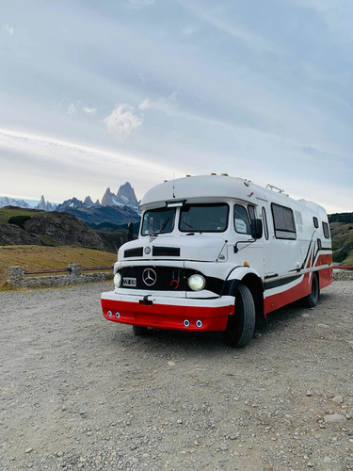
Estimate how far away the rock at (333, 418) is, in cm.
374.2
